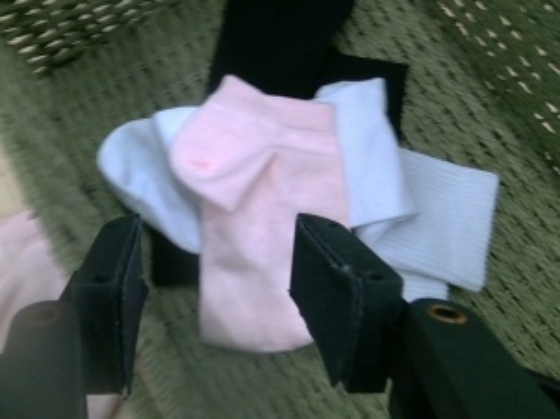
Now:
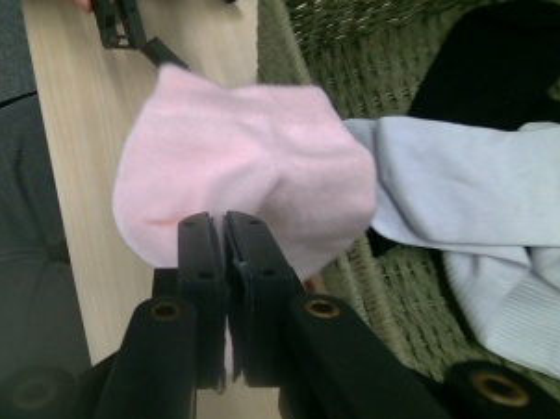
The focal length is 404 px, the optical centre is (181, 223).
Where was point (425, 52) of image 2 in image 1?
[209, 29]
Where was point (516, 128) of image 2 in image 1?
[312, 95]
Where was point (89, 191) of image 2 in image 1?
out of view
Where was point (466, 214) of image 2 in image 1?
[275, 206]
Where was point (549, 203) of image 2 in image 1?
[359, 172]
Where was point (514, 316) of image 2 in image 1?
hidden
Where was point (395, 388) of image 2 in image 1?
on the gripper
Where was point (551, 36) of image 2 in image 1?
out of view
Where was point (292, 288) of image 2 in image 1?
on the gripper
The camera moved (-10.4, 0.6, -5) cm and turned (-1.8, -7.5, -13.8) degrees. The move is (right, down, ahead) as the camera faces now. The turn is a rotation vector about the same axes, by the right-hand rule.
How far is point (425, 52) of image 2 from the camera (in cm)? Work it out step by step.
Match in image 1: (209, 29)
Lens distortion: small
Corrected for the turn = (209, 29) rotated by (1.8, 7.5, 13.8) degrees = (313, 27)
Shift in x = 313 - 425 = -112 px
Pixels from centre = 313 - 181 = 132 px
Depth = (focal length · move right - pixels from centre · move ahead) / shift = (404 · (-10.4) - 132 · (-5)) / (-112) = (-4201.6 - (-660)) / (-112) = -3541.6 / (-112) = 31.6 cm
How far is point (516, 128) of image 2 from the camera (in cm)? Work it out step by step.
Match in image 1: (312, 95)
Lens distortion: small
Corrected for the turn = (312, 95) rotated by (1.8, 7.5, 13.8) degrees = (405, 117)
Shift in x = 405 - 516 = -111 px
Pixels from centre = 405 - 181 = 224 px
Depth = (focal length · move right - pixels from centre · move ahead) / shift = (404 · (-10.4) - 224 · (-5)) / (-111) = (-4201.6 - (-1120)) / (-111) = -3081.6 / (-111) = 27.8 cm
